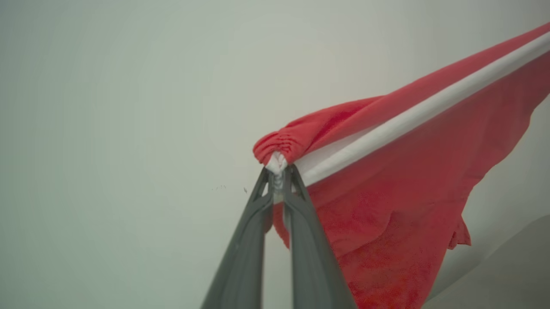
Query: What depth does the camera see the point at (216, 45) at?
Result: 12.3 inches.
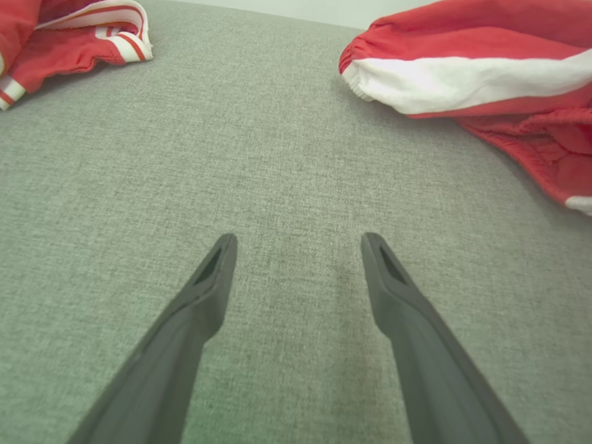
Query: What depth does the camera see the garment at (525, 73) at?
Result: 5.8 inches.
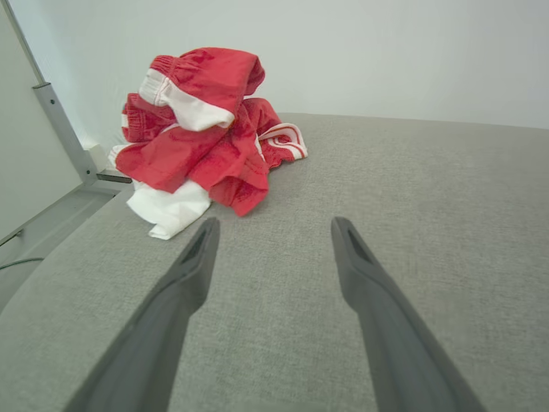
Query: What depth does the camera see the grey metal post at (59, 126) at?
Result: 29.7 inches.
